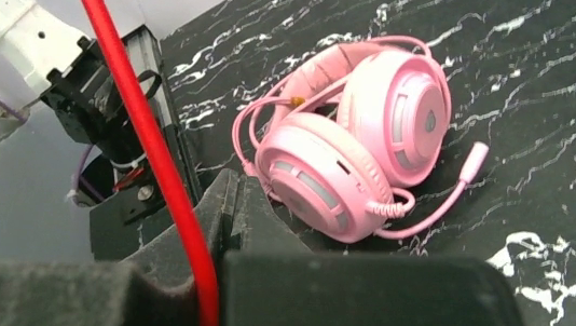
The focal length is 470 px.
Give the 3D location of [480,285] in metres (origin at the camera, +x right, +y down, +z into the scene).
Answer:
(0.013, 0.008, 0.034)

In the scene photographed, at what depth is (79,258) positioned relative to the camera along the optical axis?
0.49m

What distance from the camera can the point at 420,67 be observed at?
13.69 inches

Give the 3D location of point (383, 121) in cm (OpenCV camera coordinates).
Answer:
(6.3, -2.8, 31.3)

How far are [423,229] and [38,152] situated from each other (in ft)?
1.86

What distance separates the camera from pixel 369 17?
0.55 m

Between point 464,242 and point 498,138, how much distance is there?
0.314ft

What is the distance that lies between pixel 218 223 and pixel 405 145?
244 millimetres

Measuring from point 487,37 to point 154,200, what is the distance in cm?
37.3

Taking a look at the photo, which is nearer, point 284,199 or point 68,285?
point 68,285

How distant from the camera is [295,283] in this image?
33 mm

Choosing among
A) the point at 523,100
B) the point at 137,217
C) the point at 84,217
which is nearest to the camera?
the point at 523,100

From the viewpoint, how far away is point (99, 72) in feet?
1.48

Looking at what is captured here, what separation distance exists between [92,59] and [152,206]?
163mm

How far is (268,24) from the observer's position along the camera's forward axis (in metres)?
0.63

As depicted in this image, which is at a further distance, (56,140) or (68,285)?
(56,140)

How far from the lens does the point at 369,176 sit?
310 millimetres

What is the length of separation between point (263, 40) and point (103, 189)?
0.909 feet

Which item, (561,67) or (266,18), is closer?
(561,67)

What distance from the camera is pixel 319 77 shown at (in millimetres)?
470

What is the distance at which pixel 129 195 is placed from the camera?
51.6cm

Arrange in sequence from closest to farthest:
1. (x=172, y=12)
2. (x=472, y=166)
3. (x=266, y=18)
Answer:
(x=472, y=166)
(x=266, y=18)
(x=172, y=12)

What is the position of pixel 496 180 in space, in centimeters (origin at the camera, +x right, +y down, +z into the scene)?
(15.5, 1.3, 36.0)
